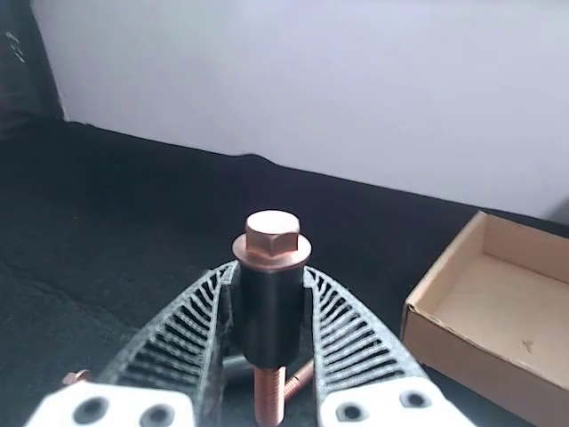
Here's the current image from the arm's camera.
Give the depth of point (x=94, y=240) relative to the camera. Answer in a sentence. That's 17.1 in.
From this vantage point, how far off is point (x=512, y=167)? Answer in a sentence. It's about 17.1 in away.
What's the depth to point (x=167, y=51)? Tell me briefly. Looks like 23.1 in.
